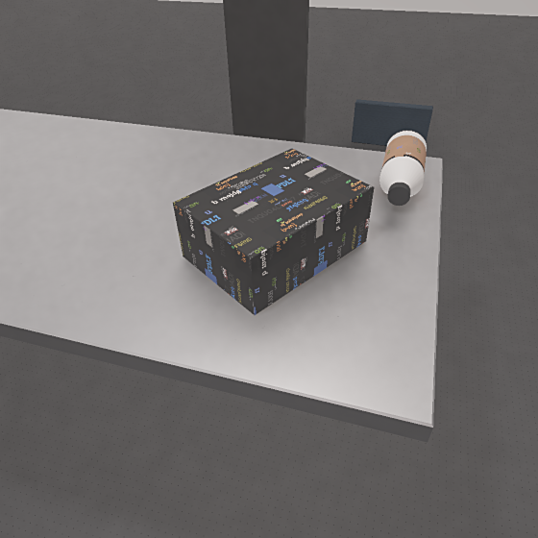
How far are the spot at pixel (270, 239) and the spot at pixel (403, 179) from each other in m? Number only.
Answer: 0.256
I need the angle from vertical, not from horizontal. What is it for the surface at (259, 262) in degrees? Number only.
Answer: 0
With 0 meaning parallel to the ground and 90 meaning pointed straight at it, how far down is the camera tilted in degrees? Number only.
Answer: 41
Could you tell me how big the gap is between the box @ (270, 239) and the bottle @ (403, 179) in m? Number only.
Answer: 0.069
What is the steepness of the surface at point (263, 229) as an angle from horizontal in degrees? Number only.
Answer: 0
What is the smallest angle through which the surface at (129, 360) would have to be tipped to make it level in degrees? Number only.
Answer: 90
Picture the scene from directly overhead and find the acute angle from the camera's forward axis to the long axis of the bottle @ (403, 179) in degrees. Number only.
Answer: 18
